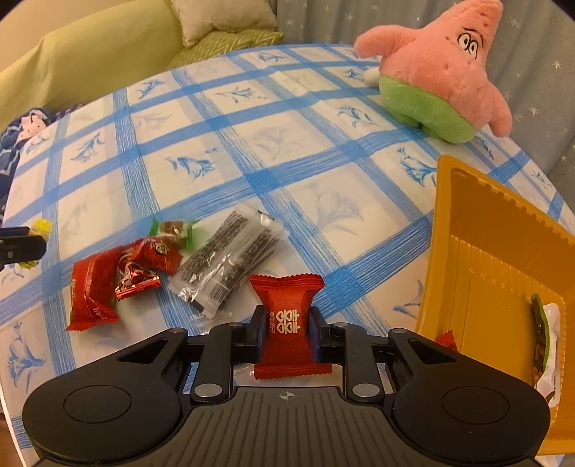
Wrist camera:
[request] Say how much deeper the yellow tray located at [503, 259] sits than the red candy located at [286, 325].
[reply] 7.7 cm
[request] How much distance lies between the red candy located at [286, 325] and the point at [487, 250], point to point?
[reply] 22.0 cm
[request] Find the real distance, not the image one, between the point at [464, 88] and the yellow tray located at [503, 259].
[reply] 19.7 cm
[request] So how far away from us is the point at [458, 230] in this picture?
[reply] 21.9 cm
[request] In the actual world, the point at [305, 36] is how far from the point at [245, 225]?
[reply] 107.1 cm
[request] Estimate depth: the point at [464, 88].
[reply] 22.0 cm
